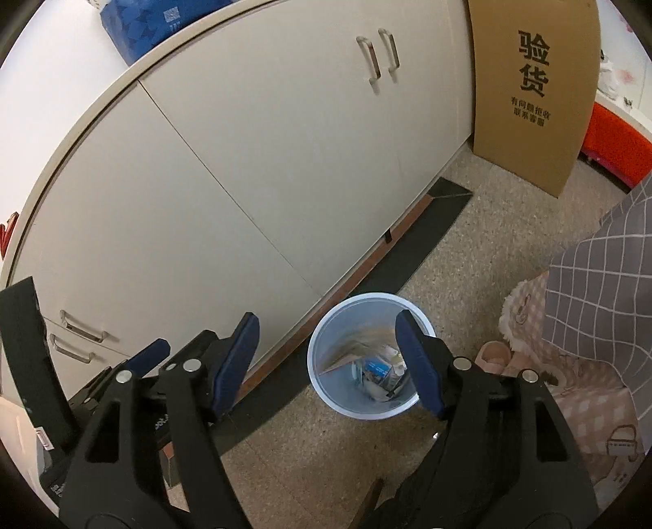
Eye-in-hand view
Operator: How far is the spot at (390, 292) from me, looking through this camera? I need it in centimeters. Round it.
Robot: Approximately 74 centimeters.
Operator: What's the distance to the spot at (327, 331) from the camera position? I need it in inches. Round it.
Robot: Approximately 20 inches.
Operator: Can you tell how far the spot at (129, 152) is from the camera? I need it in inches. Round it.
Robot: Approximately 9 inches.
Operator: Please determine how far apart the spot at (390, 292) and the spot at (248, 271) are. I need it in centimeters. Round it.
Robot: Approximately 45 centimeters.
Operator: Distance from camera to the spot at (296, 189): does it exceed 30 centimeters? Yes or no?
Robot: Yes.
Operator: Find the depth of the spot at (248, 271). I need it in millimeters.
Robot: Approximately 465 millimeters.
